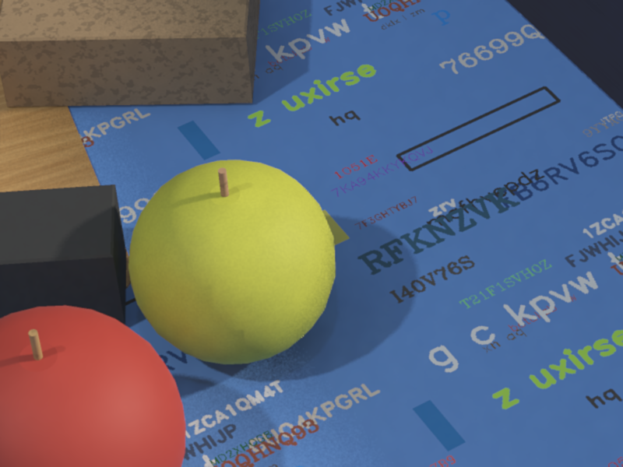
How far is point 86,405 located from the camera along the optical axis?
23.34 inches

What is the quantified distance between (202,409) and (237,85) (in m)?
0.14

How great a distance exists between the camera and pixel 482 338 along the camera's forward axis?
2.257 ft

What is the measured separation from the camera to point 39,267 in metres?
0.68

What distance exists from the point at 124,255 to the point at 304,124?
91 millimetres

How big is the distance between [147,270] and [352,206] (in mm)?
101

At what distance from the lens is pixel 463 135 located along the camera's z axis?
0.75m

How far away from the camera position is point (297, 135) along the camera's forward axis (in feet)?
2.48

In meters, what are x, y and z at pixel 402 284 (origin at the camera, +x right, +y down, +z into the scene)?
(0.030, 0.017, 0.706)

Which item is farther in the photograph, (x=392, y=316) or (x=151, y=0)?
(x=151, y=0)

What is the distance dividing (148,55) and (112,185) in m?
0.07

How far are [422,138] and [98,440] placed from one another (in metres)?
0.21

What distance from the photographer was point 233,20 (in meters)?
0.75

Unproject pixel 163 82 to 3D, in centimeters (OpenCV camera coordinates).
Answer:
(-5.2, -5.3, 76.1)

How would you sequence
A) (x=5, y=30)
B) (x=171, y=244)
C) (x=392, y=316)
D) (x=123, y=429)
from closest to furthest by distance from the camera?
(x=123, y=429) < (x=171, y=244) < (x=392, y=316) < (x=5, y=30)

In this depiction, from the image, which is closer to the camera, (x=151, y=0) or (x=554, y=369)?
(x=554, y=369)

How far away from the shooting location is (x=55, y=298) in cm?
68.6

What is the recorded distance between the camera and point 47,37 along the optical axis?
29.48 inches

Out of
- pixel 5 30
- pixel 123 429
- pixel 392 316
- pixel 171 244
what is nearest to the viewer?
pixel 123 429

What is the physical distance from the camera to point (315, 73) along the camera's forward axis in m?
0.78

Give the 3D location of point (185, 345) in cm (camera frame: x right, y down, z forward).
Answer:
(-3.9, 3.4, 66.3)

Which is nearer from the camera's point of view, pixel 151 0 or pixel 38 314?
pixel 38 314
